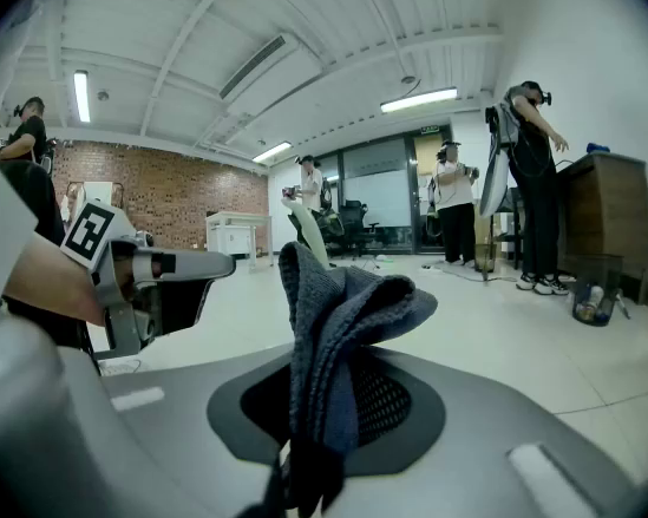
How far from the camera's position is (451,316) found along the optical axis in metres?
0.61

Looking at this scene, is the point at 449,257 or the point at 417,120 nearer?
the point at 449,257

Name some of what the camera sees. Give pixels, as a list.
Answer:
- cloth (329,340)

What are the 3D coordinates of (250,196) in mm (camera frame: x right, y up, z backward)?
(-2033, 1723, -4622)

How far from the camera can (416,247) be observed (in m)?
3.19

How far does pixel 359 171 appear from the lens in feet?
12.29

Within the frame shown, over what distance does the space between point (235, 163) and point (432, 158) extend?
4.63 meters

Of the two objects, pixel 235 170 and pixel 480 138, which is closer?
pixel 480 138

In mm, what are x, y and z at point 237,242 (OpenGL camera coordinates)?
(-1976, 375, -3884)

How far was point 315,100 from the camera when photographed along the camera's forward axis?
2.54 m

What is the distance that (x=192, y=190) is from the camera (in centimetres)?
345.7

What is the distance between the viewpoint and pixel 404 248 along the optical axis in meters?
3.33

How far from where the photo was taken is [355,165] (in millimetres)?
3773

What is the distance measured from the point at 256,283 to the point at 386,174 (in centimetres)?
334.0

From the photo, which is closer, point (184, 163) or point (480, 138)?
point (480, 138)

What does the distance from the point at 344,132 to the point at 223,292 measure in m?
3.96

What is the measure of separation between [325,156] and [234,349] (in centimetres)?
472.0

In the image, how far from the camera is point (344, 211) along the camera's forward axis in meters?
3.19
